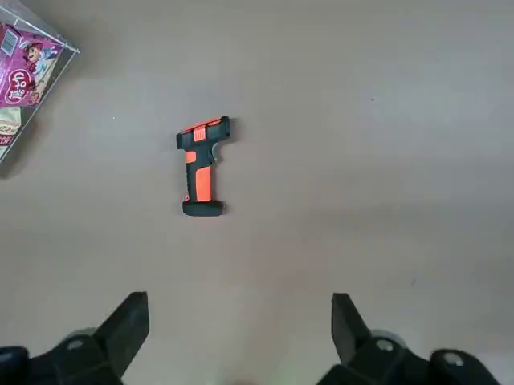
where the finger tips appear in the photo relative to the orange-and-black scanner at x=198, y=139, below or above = below
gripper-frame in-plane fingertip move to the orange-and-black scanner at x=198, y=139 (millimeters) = 106 to the left, then 101 up
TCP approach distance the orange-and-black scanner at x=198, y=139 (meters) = 0.42
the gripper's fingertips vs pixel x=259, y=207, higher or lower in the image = lower
